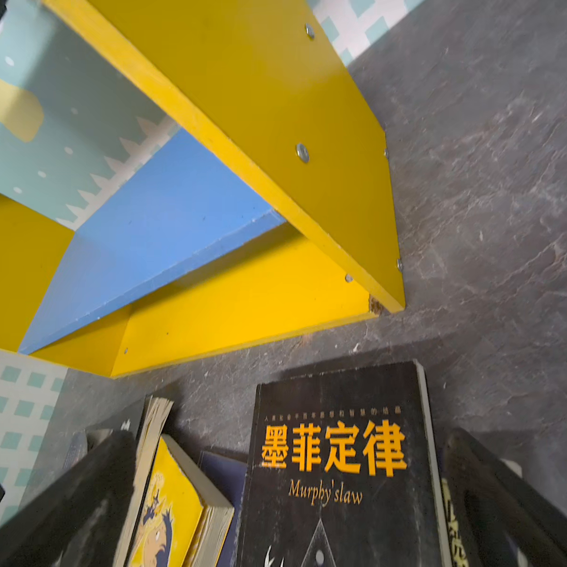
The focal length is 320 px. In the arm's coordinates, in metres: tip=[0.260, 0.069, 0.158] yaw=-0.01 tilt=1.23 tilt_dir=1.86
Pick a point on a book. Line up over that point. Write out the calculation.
Book: at (343, 497)
Spot straight below the gripper: (447, 489)
Gap right in the image ≈ -0.055 m
Gap up in the image ≈ -0.003 m
Image right, in the arm's axes = (cos(yaw), sin(yaw)) = (cos(-0.01), sin(-0.01)) = (1.000, -0.010)
Image up, in the arm's axes = (-sin(yaw), cos(yaw)) = (0.010, 1.000)
Move = gap right × image right + gap up × image up = -0.055 × (1.000, -0.010) + (-0.003) × (0.010, 1.000) = (-0.055, -0.002) m
New position = tip + move = (0.260, 0.069) + (-0.055, -0.002) = (0.205, 0.067) m
Length of the move = √((-0.055)² + (-0.002)²) = 0.055 m
Lined up before the move (within 0.02 m)? 0.055 ≥ 0.02, so no
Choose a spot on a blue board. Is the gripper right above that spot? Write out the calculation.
Blue board: at (185, 211)
Spot straight below the gripper: (447, 489)
Gap right in the image ≈ -0.112 m
Gap up in the image ≈ 0.180 m
Image right, in the arm's axes = (cos(yaw), sin(yaw)) = (cos(-0.01), sin(-0.01)) = (1.000, -0.010)
Image up, in the arm's axes = (-sin(yaw), cos(yaw)) = (0.010, 1.000)
Move = gap right × image right + gap up × image up = -0.112 × (1.000, -0.010) + 0.180 × (0.010, 1.000) = (-0.110, 0.181) m
New position = tip + move = (0.260, 0.069) + (-0.110, 0.181) = (0.150, 0.250) m
Length of the move = √((-0.110)² + 0.181²) = 0.212 m
Lined up (within 0.02 m)? 0.212 ≥ 0.02, so no
